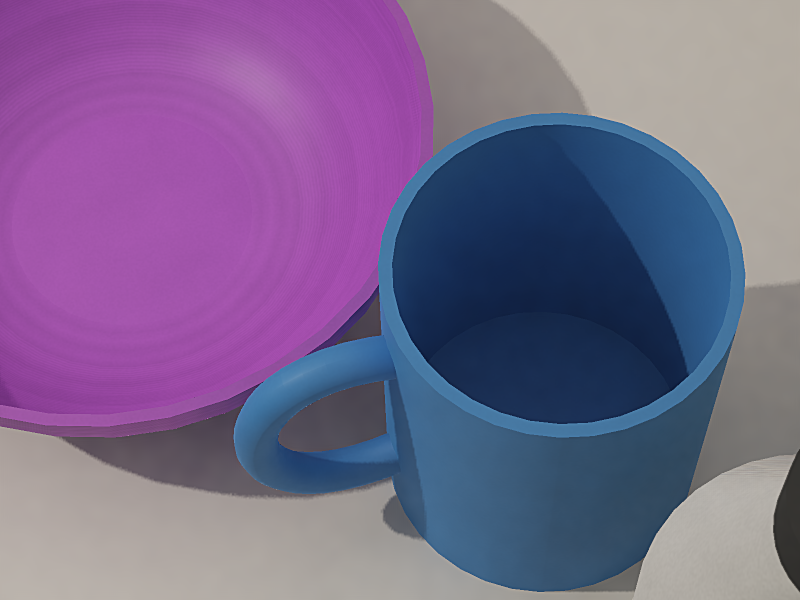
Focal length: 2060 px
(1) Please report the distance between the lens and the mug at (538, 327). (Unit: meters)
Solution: 0.531
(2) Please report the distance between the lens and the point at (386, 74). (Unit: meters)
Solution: 0.533
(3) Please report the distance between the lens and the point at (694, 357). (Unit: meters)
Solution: 0.490
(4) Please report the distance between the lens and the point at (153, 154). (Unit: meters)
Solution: 0.557
